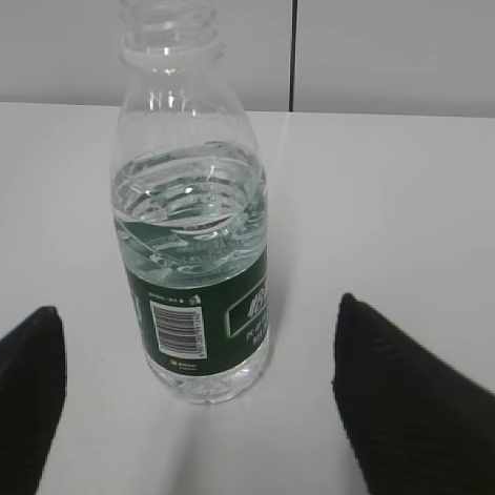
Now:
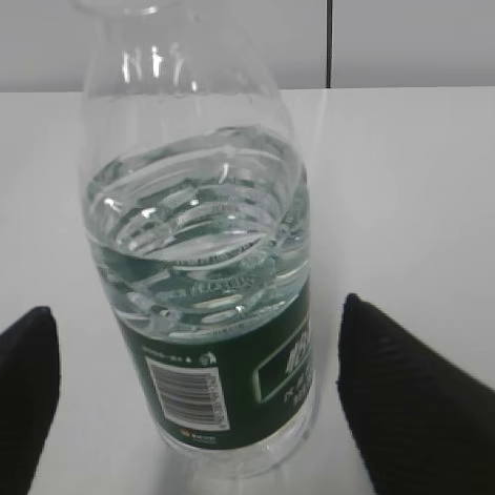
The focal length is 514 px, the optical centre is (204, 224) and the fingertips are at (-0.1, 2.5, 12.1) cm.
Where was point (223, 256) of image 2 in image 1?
[206, 225]
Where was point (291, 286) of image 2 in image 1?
[253, 252]
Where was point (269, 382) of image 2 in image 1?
[236, 321]
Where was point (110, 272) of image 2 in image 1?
[127, 234]
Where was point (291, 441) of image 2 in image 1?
[250, 376]
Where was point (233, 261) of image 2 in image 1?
[213, 229]
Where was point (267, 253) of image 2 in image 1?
[236, 228]
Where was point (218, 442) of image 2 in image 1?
[197, 369]
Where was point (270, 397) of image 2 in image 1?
[236, 334]
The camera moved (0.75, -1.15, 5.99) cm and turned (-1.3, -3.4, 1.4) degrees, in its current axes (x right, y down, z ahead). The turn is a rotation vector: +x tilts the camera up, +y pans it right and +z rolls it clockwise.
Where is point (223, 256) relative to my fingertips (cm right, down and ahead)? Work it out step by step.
In image 1: (206, 225)
Lens distortion: small
Without the rotation = (206, 225) rotated by (1.3, 3.4, -1.4) degrees = (236, 213)
Parallax in y = 213 - 256 = -43 px
Pixels from centre = 213 - 224 = -11 px
Depth = (focal length * move down - pixels from centre * move ahead) / parallax = (514 * (-1.15) - (-11) * 5.99) / (-43) = (-591.1 - (-65.89)) / (-43) = -525.21 / (-43) = 12.2 cm
Right of the camera = (x - centre x) * depth / focal length = (223 - 204) * 12.2 / 514 = 0.5 cm
Down from the camera = (y - centre y) * depth / focal length = (256 - 224) * 12.2 / 514 = 0.8 cm
From the fingertips = (right, down, depth) - fingertips = (0.5, 0.8, 12.2) - (-0.1, 2.5, 12.1) = (0.6, -1.7, 0.1) cm
If I closed now, would that point be between the fingertips? maybe
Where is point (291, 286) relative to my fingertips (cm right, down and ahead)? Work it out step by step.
In image 1: (253, 252)
Lens distortion: small
Without the rotation = (253, 252) rotated by (1.3, 3.4, -1.4) degrees = (284, 239)
Parallax in y = 239 - 286 = -47 px
Pixels from centre = 239 - 224 = 15 px
Depth = (focal length * move down - pixels from centre * move ahead) / parallax = (514 * (-1.15) - 15 * 5.99) / (-47) = (-591.1 - 89.85) / (-47) = -680.95 / (-47) = 14.5 cm
Right of the camera = (x - centre x) * depth / focal length = (291 - 204) * 14.5 / 514 = 2.5 cm
Down from the camera = (y - centre y) * depth / focal length = (286 - 224) * 14.5 / 514 = 1.7 cm
From the fingertips = (right, down, depth) - fingertips = (2.5, 1.7, 14.5) - (-0.1, 2.5, 12.1) = (2.6, -0.8, 2.4) cm
If I closed now, would that point be between the fingertips? no
